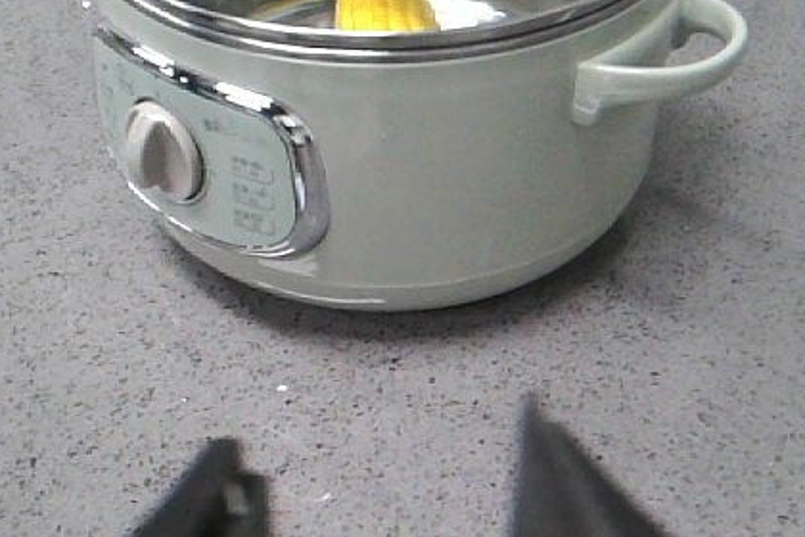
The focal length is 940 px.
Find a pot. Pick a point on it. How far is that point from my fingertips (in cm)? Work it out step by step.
Where the fingertips would meet: at (391, 501), depth ≈ 11.7 cm
Pot: at (355, 169), depth ≈ 32.7 cm
Ahead = object depth − fingertip depth = 32.7 − 11.7 = 21.0 cm
Right of the fingertips ≈ -0.7 cm
Down from the fingertips ≈ -5.7 cm
Total distance = √(ahead² + right² + down²) = √(21.0² + (-0.7)² + (-5.7)²) = 21.8 cm
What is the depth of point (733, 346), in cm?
39.0
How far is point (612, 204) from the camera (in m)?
0.392
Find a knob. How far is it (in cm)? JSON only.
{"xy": [163, 160], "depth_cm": 34.9}
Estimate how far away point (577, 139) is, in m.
0.345
